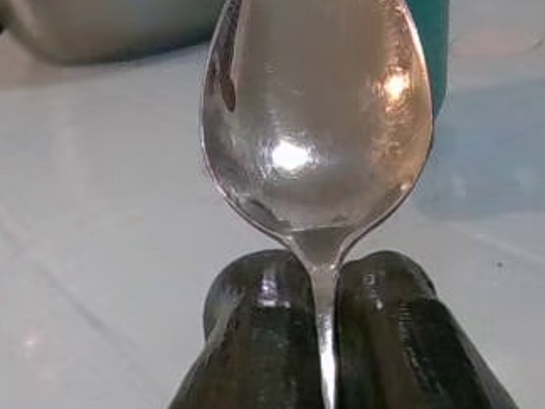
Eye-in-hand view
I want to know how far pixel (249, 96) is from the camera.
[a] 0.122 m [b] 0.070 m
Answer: a
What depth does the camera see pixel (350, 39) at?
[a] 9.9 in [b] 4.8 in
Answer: b
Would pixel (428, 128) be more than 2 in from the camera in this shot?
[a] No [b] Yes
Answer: b
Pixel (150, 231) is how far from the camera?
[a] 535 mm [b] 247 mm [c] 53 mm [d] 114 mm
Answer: b
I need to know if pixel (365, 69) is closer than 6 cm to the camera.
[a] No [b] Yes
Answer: a
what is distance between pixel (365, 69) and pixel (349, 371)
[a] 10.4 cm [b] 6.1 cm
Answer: b
